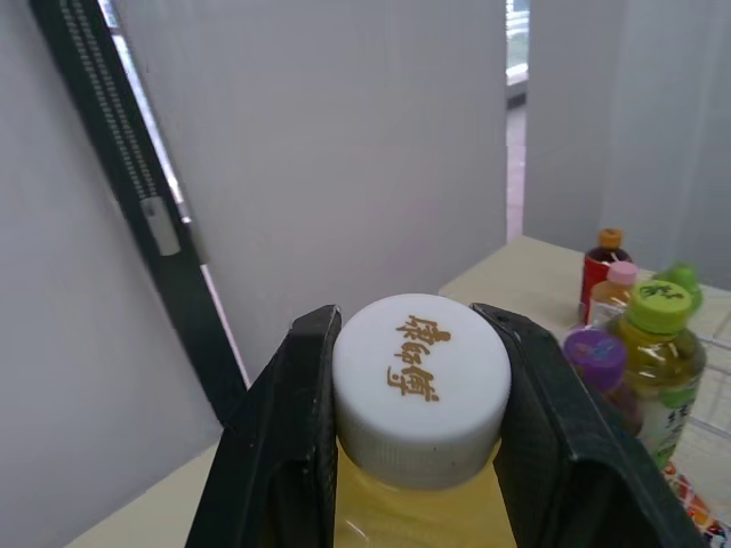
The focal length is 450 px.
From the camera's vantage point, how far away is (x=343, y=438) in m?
0.078

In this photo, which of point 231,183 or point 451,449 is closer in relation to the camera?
point 451,449

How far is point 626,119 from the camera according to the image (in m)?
0.861

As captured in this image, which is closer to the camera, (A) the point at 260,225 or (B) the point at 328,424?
(B) the point at 328,424

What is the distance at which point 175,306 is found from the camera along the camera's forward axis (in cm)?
58.1

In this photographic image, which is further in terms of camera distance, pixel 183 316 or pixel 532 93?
pixel 532 93

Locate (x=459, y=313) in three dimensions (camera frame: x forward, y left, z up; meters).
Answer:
(0.086, -0.018, -0.007)

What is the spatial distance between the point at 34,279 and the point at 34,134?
0.156 m

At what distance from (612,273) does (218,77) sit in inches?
20.47

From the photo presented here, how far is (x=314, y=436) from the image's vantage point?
6.0 cm

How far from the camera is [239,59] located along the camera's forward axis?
1.765 ft

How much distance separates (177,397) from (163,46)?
456 mm

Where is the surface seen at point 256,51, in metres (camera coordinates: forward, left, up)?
(0.547, 0.136, 0.273)

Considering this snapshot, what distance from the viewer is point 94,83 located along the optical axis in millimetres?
438

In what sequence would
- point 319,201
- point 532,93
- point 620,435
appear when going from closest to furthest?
1. point 620,435
2. point 319,201
3. point 532,93

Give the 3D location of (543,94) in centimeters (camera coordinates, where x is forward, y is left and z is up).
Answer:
(94.0, -37.0, 38.0)

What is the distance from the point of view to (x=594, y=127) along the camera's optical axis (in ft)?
2.894

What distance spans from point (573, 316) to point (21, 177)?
730 mm

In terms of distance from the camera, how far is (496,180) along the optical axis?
95.6 centimetres

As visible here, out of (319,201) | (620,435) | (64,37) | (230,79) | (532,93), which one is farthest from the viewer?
(532,93)

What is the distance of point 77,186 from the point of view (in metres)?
0.485

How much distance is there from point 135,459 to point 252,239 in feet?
1.163

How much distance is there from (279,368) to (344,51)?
0.649m
